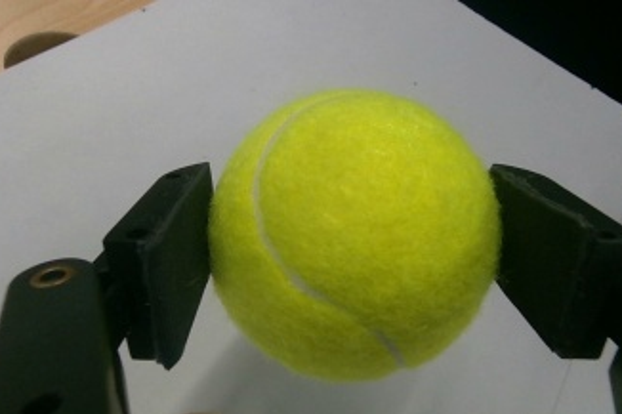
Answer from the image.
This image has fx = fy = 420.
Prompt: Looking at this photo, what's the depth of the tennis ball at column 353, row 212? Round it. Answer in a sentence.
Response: Relative to the camera, the tennis ball at column 353, row 212 sits at a depth of 0.09 m.

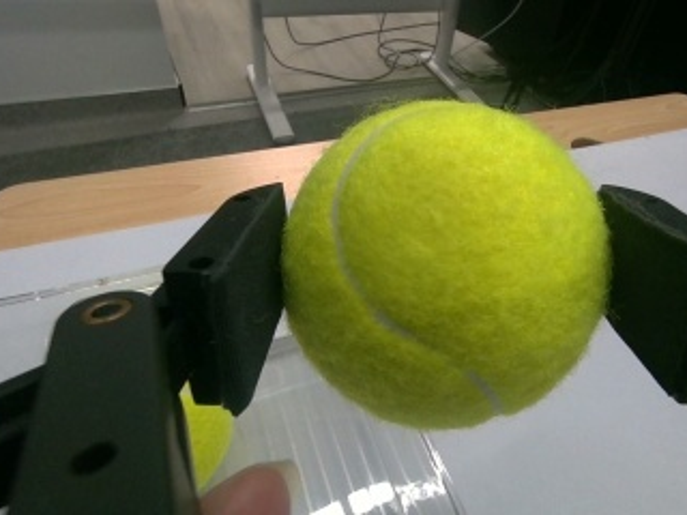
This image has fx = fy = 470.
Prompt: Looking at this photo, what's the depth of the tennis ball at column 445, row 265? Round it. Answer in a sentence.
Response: Relative to the camera, the tennis ball at column 445, row 265 sits at a depth of 0.08 m.

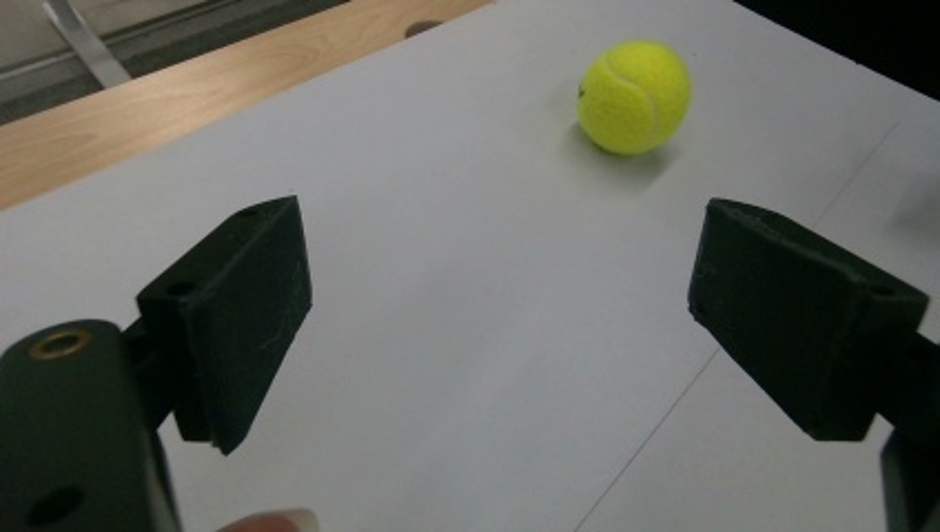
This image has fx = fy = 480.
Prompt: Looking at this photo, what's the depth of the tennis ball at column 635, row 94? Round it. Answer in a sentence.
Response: Relative to the camera, the tennis ball at column 635, row 94 sits at a depth of 0.27 m.

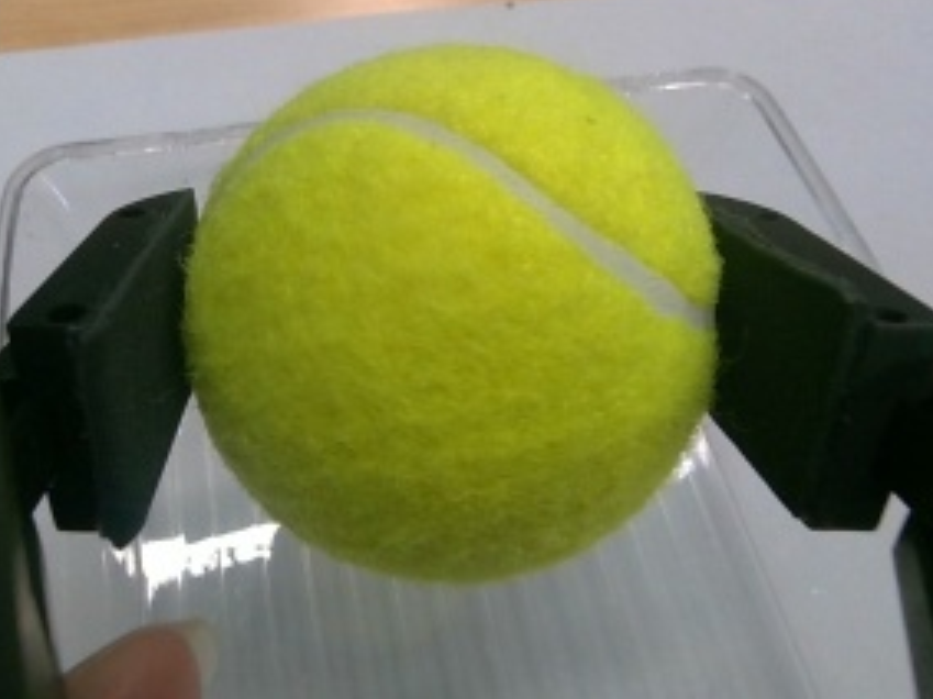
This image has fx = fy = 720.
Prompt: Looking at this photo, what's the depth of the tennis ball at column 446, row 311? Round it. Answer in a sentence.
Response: Relative to the camera, the tennis ball at column 446, row 311 sits at a depth of 0.08 m.

